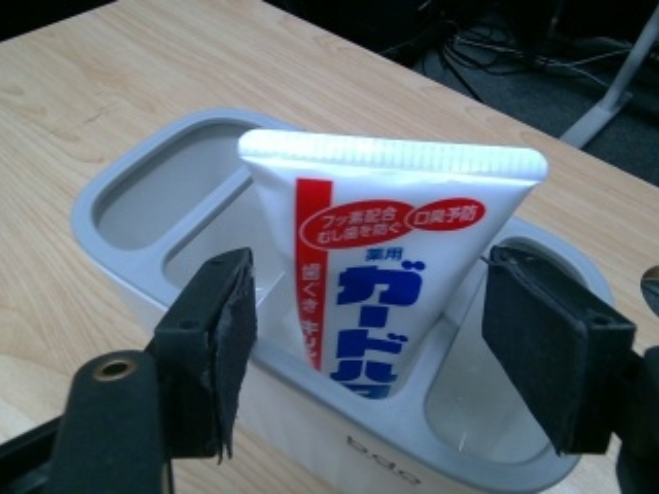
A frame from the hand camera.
the white toothpaste tube at [382, 268] z distance from camera ... 10.2 cm
depth at the surface at [132, 188] ... 14.9 cm
excess range of the surface at [9, 73] relative to the surface at [577, 439] ... 29.7 cm
the surface at [50, 350]/the surface at [635, 443] closer to camera ... the surface at [635, 443]
the white toothpaste tube at [382, 268] to the surface at [365, 318] straight line ... 1.7 cm
the surface at [202, 50]/the surface at [365, 318] farther from lens ... the surface at [202, 50]
spatial distance the surface at [9, 73] to the surface at [132, 188] ... 31.9 cm
